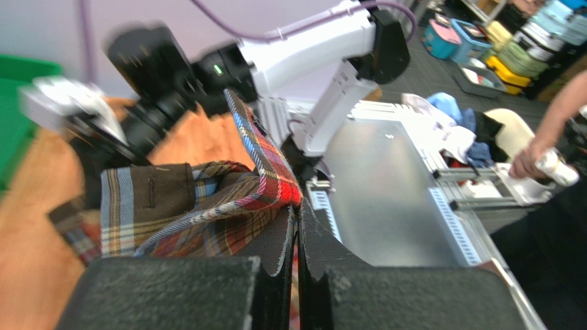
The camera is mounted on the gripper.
### Pixel <319, 235> is how far from the camera?
Roughly 0.10 meters

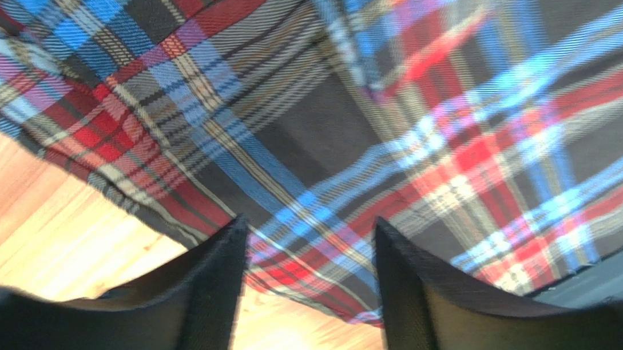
### Pixel <58, 151> is how far from the camera?
Roughly 0.14 meters

